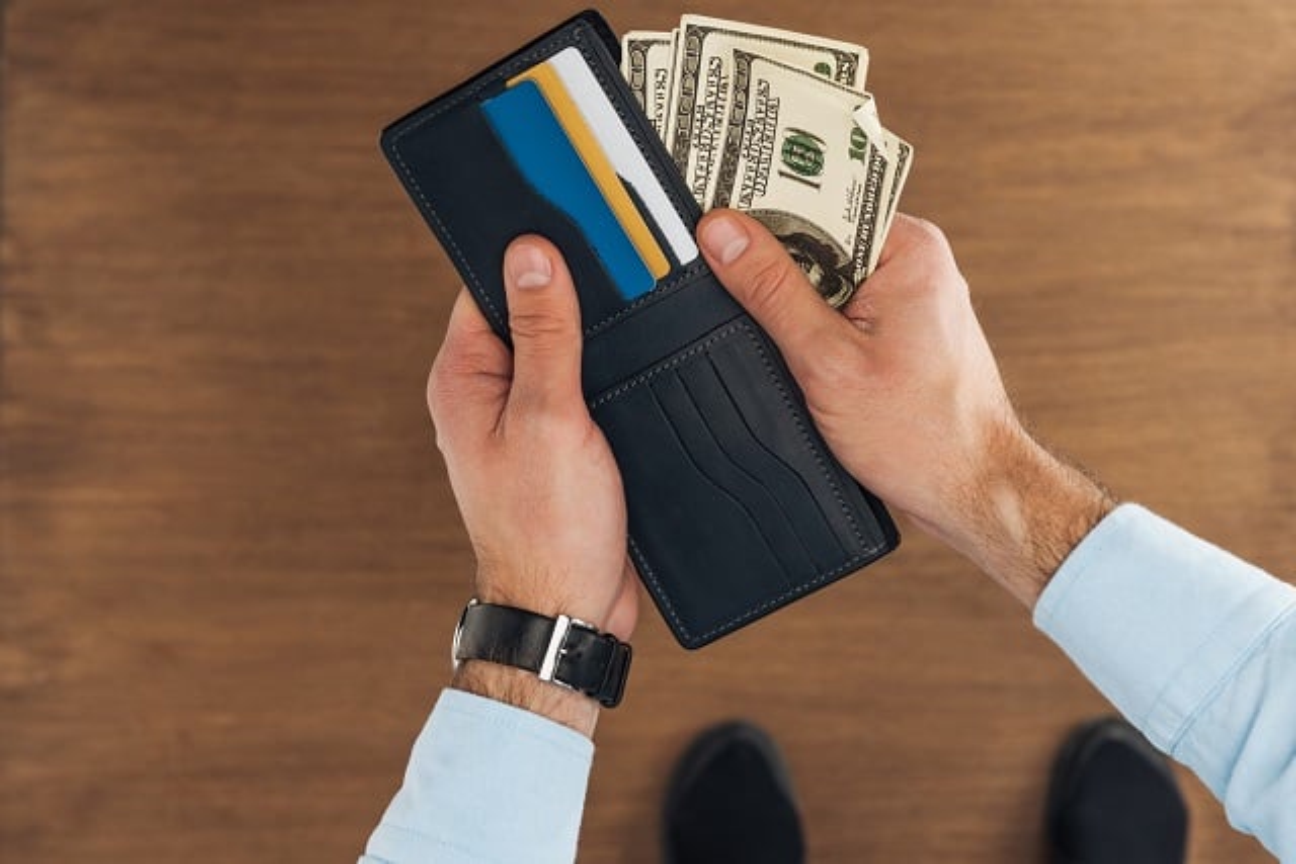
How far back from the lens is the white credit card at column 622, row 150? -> It's about 600 mm away.
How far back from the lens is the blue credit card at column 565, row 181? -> It's about 601 mm away.
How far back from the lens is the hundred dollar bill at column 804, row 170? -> It's about 632 mm away.
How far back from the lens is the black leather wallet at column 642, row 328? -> It's about 616 mm away.
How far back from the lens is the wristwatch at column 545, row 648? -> It's about 607 mm away.
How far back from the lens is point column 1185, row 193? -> It's about 780 mm away.
